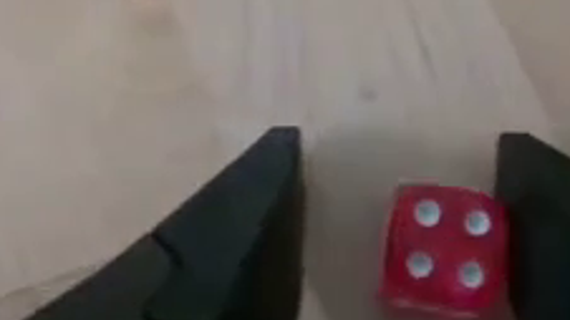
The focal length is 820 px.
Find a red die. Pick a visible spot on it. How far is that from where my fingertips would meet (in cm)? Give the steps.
Where the fingertips would meet: at (399, 185), depth ≈ 11.0 cm
Red die: at (442, 255), depth ≈ 9.8 cm
Forward = object depth - fingertip depth = 9.8 - 11.0 = -1.2 cm
Right of the fingertips ≈ 0.4 cm
Down from the fingertips ≈ 0.6 cm
Total distance = sqrt(forward^2 + right^2 + down^2) = sqrt((-1.2)^2 + 0.4^2 + 0.6^2) = 1.4 cm
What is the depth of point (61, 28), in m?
0.122
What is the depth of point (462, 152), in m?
0.117
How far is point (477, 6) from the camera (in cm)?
12.4
